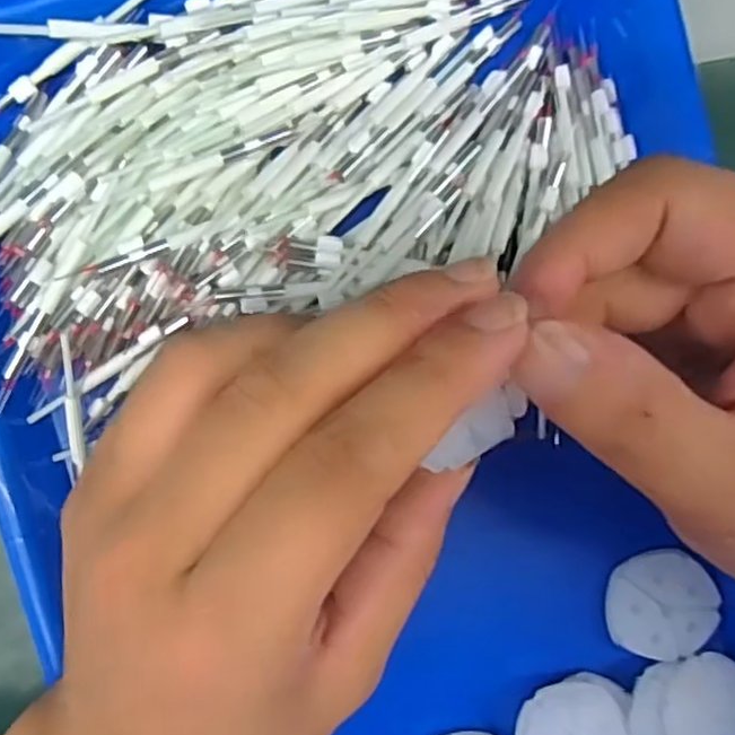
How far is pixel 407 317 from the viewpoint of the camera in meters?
0.160

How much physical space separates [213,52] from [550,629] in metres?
0.233

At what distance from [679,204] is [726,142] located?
157 mm

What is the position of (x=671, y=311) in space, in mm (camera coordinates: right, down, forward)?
(73, -13, 196)

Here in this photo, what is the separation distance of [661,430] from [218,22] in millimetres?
181

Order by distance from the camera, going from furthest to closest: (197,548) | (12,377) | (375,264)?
(375,264), (12,377), (197,548)

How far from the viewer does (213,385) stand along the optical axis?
6.30 inches

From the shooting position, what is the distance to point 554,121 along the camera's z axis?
0.264 meters

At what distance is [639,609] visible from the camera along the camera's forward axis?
0.887ft

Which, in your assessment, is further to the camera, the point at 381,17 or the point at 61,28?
the point at 381,17

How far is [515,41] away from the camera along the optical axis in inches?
10.55

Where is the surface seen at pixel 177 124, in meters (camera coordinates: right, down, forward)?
(-0.061, -0.076, 0.234)

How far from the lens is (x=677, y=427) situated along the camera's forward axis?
16.3cm

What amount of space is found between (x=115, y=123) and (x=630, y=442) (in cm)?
17.4

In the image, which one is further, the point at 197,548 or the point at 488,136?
the point at 488,136

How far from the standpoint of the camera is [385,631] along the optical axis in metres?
0.183

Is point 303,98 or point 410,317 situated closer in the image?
point 410,317

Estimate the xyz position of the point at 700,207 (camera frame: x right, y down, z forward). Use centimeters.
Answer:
(7.0, -3.4, 17.6)

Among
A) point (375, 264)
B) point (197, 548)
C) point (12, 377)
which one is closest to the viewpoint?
point (197, 548)

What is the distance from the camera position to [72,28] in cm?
22.6

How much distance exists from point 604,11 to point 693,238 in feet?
0.409

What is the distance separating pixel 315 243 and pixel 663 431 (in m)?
0.124

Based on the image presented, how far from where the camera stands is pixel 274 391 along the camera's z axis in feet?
0.504
